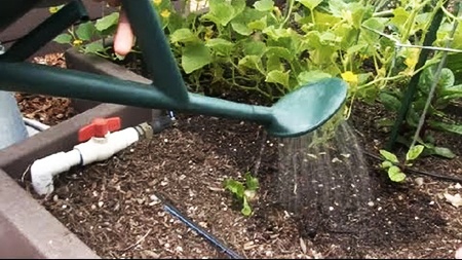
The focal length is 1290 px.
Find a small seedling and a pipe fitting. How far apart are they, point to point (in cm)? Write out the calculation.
Small seedling: at (243, 191), depth ≈ 185.6 cm
Pipe fitting: at (85, 153), depth ≈ 189.8 cm
Gap in the image plane ≈ 23.9 cm
Depth gap = 189.8 − 185.6 = 4.2 cm
Straight-line distance = √(gap in the image plane² + depth gap²) = √(23.9² + 4.2²) = 24.3 cm
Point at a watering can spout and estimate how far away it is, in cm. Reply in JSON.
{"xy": [283, 111], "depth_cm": 175.1}
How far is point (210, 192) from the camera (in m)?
1.88
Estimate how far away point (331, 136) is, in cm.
194.3
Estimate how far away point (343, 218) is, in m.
1.82
